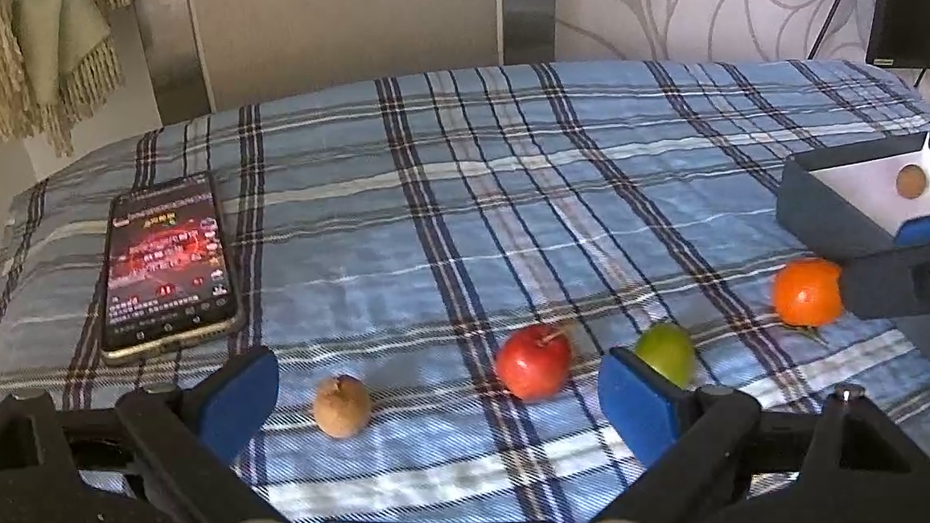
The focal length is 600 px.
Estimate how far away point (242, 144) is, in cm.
42.2
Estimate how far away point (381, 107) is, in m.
0.440
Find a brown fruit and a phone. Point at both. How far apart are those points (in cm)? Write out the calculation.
Brown fruit: pixel (341, 406), depth ≈ 21.7 cm
Phone: pixel (170, 290), depth ≈ 29.3 cm
Offset in the image plane ≈ 11.0 cm
Depth offset = 29.3 - 21.7 = 7.6 cm
Total distance = √(offset in the image plane² + depth offset²) = √(11.0² + 7.6²) = 13.4 cm
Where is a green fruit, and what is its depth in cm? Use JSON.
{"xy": [667, 348], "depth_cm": 22.6}
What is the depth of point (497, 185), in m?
0.378
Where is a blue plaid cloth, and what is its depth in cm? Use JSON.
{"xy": [408, 221], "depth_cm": 34.9}
